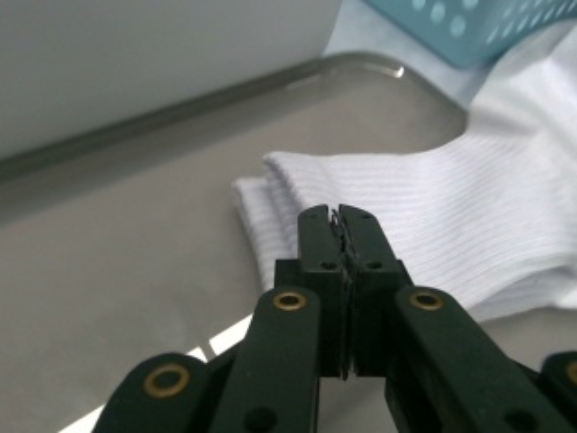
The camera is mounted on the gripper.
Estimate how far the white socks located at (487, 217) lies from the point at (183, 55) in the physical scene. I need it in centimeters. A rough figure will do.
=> Roughly 13 centimeters.
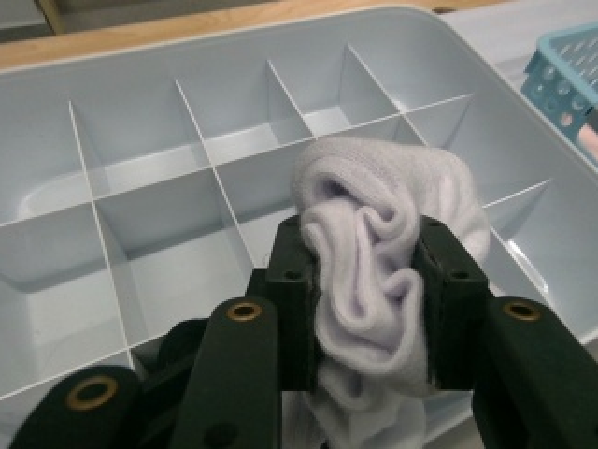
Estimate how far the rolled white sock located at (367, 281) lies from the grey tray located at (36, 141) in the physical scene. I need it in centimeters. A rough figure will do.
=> Roughly 24 centimeters.
